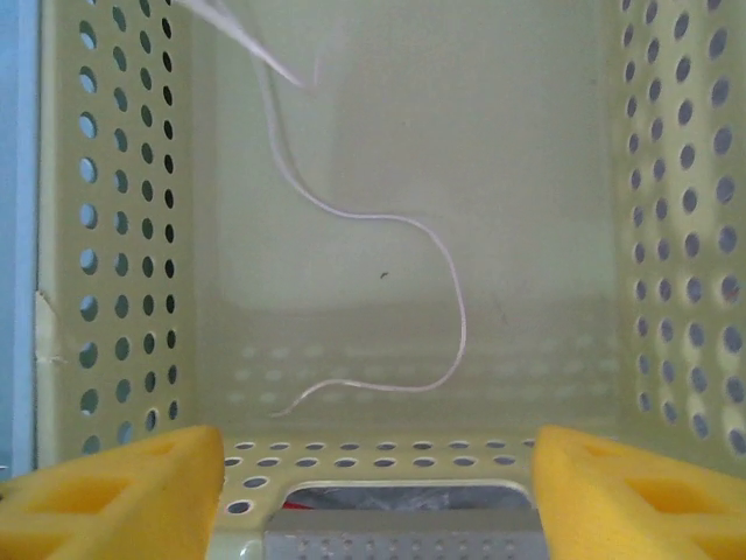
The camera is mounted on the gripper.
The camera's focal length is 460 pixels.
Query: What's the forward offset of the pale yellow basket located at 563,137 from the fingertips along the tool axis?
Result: Approximately 0.142 m.
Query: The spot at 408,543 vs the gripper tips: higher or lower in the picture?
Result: The spot at 408,543 is lower in the picture.
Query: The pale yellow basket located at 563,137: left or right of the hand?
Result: Right, that's it.
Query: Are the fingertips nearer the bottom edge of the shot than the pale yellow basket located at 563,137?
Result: Yes.
